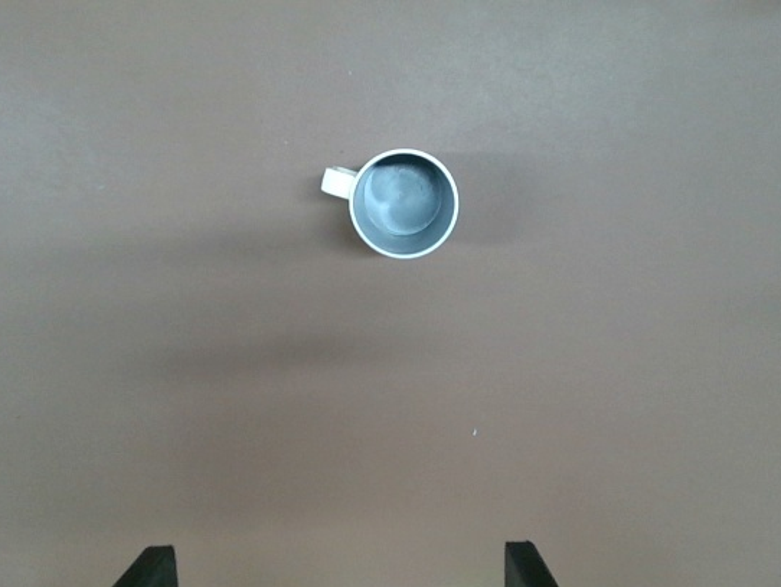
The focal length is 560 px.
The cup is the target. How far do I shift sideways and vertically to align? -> 3.6 centimetres to the right, 16.0 centimetres up
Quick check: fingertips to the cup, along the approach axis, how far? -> around 37.8 centimetres
